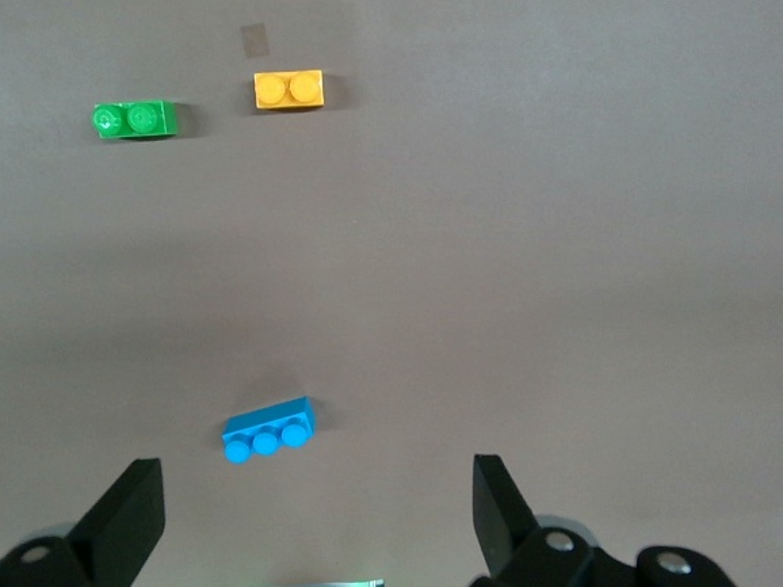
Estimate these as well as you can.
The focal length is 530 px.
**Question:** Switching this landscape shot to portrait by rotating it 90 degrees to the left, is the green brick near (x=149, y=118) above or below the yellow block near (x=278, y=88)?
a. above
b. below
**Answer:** b

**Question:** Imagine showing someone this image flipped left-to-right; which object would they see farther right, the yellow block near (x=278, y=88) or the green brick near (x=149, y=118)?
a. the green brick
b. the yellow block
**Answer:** a

